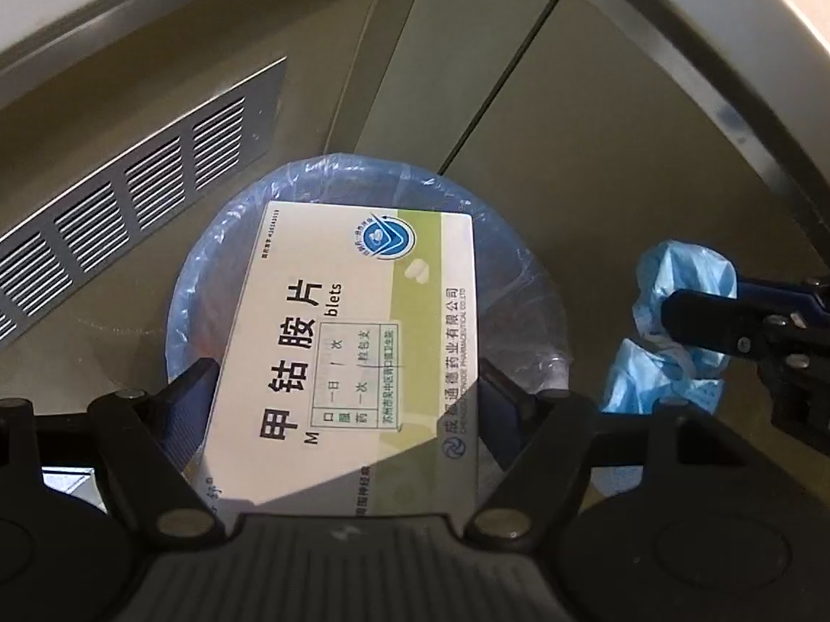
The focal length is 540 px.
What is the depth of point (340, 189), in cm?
35.5
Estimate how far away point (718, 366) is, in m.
0.146
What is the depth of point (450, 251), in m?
0.161
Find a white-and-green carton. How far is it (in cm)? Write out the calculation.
Location: (344, 407)
Edges: (223, 363), (476, 370)
Apparent size = √((476 − 223)² + (370 − 363)²) = 253 px
True size ≈ 6.6 cm
Distance = focal length × true size ÷ apparent size = 540 × 6.6 ÷ 253 = 14.1 cm
